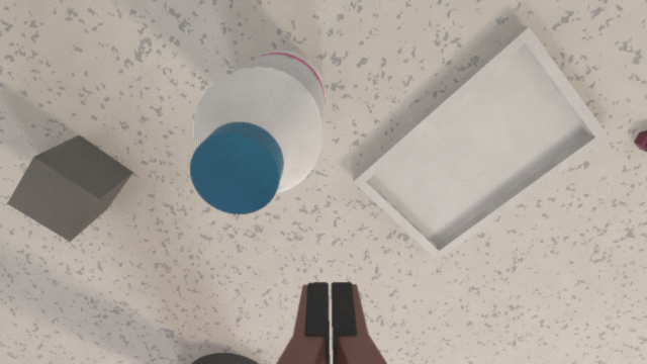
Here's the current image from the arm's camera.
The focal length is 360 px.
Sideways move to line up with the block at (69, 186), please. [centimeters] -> left: 16.3
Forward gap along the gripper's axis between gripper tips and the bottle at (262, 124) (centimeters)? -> 1.3
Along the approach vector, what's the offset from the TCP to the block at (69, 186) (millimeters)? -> 90
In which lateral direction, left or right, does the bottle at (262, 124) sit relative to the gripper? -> left
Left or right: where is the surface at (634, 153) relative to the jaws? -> right
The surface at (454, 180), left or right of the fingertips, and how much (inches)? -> right: 3.6
